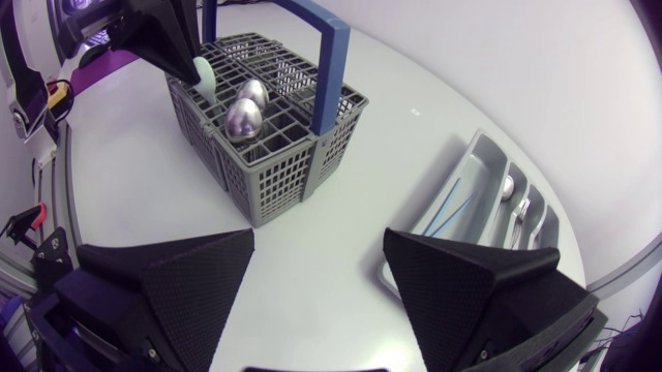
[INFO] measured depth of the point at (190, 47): 6 inches.
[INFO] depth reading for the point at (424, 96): 20 inches.
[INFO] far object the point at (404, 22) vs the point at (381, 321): The point at (404, 22).
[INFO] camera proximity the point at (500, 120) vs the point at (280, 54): The point at (280, 54).
